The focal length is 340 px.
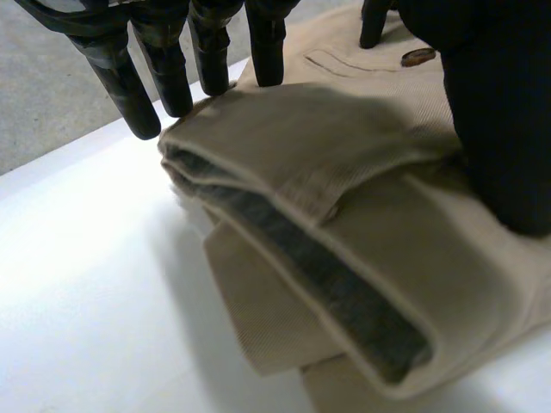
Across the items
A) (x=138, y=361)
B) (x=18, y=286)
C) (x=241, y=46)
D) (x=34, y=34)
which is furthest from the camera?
(x=241, y=46)

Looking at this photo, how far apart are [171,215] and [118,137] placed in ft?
0.785

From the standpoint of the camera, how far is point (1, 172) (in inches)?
20.18

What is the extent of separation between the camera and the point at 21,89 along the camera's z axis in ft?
1.606

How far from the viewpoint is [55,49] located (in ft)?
1.615

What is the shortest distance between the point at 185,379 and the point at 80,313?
0.388 ft

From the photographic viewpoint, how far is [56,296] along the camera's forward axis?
0.947ft

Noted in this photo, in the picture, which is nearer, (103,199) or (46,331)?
(46,331)

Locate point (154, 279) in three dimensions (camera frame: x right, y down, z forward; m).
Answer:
(-0.101, 0.058, 0.279)

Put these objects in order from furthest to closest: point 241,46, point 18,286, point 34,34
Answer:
point 241,46 → point 34,34 → point 18,286

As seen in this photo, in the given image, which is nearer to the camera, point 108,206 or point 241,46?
point 108,206

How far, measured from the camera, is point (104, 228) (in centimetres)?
34.1

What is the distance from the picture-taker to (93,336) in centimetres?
25.1

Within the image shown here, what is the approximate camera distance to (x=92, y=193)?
0.396 meters

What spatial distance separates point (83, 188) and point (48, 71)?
227 mm

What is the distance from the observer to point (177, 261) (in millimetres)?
287

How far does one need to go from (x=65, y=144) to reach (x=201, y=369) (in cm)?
48.1

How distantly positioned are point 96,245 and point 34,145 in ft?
1.024

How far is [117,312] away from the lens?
263 mm

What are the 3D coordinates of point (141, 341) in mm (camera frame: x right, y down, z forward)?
(-96, 94, 240)

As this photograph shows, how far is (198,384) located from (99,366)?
79 millimetres

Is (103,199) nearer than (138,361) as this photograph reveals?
No

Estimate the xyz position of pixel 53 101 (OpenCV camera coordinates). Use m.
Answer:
(-0.341, -0.165, 0.514)
